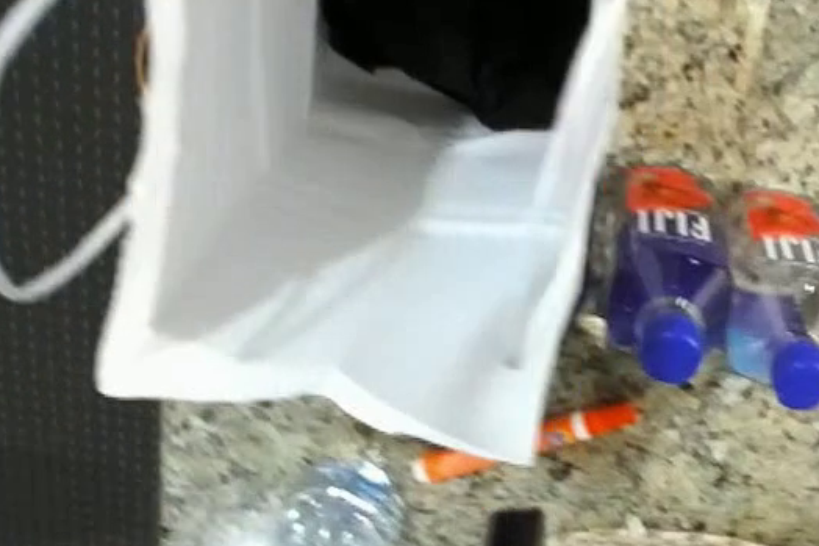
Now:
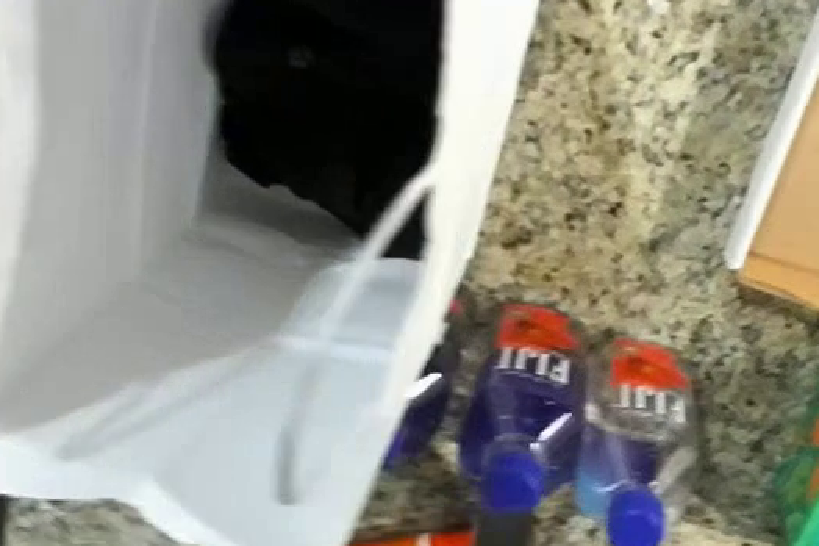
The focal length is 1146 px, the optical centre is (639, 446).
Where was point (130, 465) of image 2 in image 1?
[311, 360]
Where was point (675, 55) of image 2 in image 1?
out of view
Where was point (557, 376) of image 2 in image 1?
[699, 234]
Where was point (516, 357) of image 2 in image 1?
[654, 219]
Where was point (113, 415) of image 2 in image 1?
[281, 314]
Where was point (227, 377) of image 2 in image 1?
[379, 267]
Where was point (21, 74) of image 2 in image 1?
out of view
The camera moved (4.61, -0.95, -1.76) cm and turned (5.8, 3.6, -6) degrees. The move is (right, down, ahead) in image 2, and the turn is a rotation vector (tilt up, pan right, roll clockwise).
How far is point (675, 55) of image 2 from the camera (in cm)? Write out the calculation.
In image 1: out of view, so can't triangulate
Depth by eye ≈ 64.2 cm
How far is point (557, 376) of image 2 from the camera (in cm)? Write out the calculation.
In image 1: (699, 234)
Lens distortion: small
With the camera's turn undone = (699, 234) rotated by (-5.8, -3.6, 6) degrees = (642, 356)
Disparity in x = 642 - 557 = 85 px
Pixels from centre = 642 - 639 = 3 px
Depth = (focal length * move right - pixels from centre * move ahead) / disparity = (1146 * 4.61 - 3 * (-1.76)) / 85 = (5283.06 - (-5.28)) / 85 = 5288.34 / 85 = 62.2 cm
